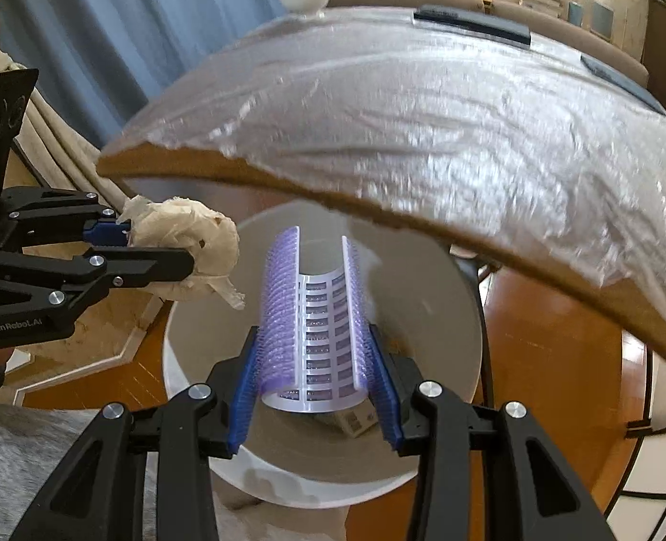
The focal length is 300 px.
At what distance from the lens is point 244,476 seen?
18.1 cm

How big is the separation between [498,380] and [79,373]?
1.69 metres

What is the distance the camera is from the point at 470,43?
22.0cm

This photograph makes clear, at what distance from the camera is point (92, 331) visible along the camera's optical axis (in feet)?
2.74

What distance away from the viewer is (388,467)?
184 mm

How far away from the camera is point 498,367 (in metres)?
0.84

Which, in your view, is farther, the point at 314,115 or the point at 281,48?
the point at 281,48

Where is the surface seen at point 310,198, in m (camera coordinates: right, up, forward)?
(-0.012, 0.038, 0.152)

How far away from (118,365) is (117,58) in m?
1.18

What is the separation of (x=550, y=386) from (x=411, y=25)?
1.08m

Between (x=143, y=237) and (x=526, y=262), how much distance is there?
17.9cm

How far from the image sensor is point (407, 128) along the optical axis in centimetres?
15.9

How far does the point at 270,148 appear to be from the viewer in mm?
171

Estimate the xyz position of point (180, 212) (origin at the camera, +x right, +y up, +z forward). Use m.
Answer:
(-0.072, 0.027, 0.124)

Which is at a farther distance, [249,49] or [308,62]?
[249,49]

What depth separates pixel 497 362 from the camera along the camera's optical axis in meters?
0.85

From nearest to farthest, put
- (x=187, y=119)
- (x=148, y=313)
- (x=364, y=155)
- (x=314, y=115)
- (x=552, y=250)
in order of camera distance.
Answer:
(x=552, y=250), (x=364, y=155), (x=314, y=115), (x=187, y=119), (x=148, y=313)

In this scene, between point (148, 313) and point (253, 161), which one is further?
point (148, 313)

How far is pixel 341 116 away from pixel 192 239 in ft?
0.40

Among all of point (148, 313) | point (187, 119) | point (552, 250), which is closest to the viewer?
point (552, 250)

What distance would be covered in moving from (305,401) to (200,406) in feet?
0.12

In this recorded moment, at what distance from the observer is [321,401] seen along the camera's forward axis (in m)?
0.09

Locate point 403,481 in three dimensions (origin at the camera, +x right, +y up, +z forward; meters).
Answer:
(0.050, -0.142, 0.158)
